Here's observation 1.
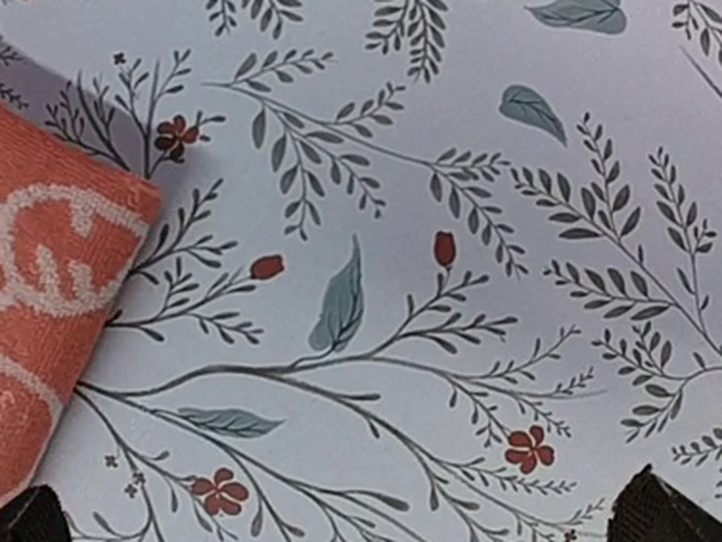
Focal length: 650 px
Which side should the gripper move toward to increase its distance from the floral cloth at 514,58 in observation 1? left
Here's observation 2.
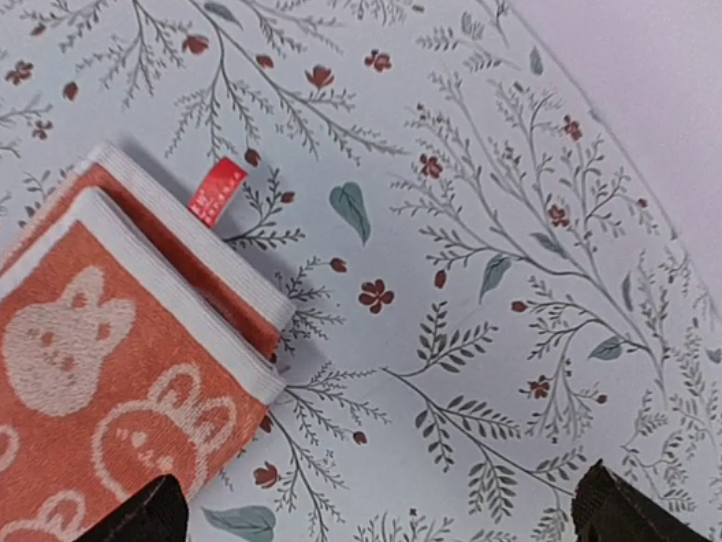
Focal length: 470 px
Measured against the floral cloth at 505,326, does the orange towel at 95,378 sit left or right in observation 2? left
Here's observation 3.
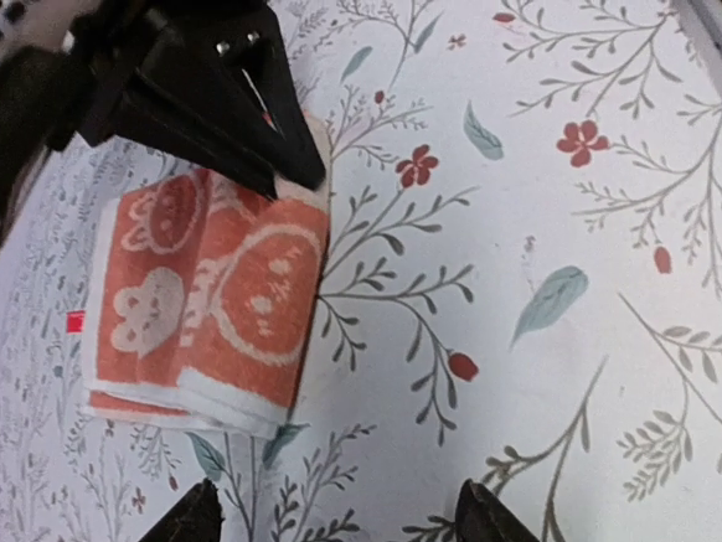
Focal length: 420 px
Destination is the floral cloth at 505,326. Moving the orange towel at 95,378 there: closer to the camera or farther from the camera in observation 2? farther
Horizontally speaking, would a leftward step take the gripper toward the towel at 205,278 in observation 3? yes
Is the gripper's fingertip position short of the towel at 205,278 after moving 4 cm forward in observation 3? yes
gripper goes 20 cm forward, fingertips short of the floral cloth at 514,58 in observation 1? no
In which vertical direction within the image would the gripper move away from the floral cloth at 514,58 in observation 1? down
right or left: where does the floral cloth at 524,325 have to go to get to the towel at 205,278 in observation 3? left
